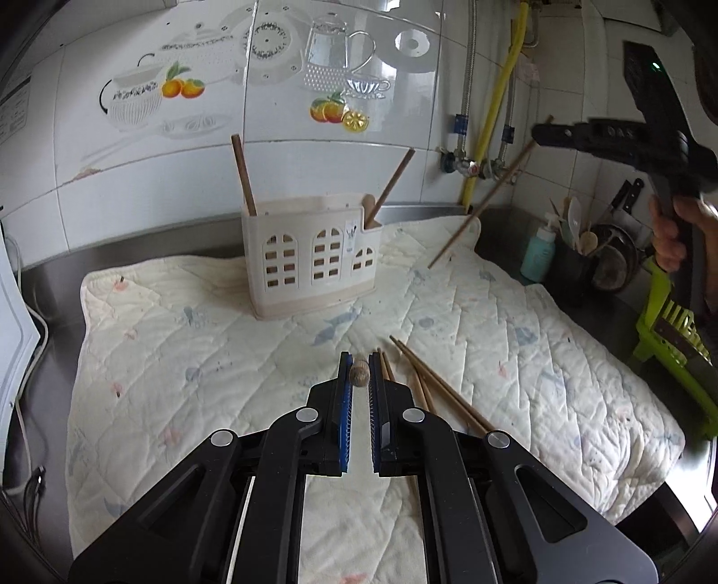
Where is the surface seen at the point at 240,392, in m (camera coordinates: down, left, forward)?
(0.104, 0.124, 0.250)

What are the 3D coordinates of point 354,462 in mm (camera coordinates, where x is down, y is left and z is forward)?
(147, 7, 204)

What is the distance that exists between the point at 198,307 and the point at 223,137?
0.25m

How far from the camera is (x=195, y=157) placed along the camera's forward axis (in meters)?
0.31

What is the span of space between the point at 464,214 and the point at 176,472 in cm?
62.4

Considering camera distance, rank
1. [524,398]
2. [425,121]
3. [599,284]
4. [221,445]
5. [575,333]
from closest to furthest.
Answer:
1. [221,445]
2. [524,398]
3. [575,333]
4. [425,121]
5. [599,284]

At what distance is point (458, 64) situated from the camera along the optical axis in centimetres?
38.7

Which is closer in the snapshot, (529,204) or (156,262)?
(156,262)

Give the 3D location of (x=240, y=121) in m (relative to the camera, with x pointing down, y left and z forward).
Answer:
(-0.238, 0.172, 0.310)

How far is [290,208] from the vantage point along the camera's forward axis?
13.92 inches

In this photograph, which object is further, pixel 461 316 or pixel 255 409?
pixel 461 316

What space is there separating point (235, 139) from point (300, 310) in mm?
237

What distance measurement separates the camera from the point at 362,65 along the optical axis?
33.3cm

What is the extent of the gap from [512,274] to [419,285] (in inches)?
10.37

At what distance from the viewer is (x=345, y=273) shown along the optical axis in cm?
38.6

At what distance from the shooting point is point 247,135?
32.7 centimetres

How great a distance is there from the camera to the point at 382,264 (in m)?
0.51

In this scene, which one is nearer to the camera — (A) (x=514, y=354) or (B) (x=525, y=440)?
(B) (x=525, y=440)

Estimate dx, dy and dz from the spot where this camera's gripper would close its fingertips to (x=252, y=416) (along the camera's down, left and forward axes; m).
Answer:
(0.084, 0.104, 0.099)

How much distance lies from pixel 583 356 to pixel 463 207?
385 mm

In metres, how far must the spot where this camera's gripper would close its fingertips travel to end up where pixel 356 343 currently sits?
0.21

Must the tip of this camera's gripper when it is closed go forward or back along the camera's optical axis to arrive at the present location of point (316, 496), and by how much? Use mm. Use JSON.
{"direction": "forward", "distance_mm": 42}

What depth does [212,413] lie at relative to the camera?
0.22 metres

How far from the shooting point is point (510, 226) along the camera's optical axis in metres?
0.66

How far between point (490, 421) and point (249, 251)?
0.33 meters

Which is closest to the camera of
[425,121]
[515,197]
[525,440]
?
[525,440]

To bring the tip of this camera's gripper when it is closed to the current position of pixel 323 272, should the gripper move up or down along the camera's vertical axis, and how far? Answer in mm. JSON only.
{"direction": "up", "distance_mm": 58}
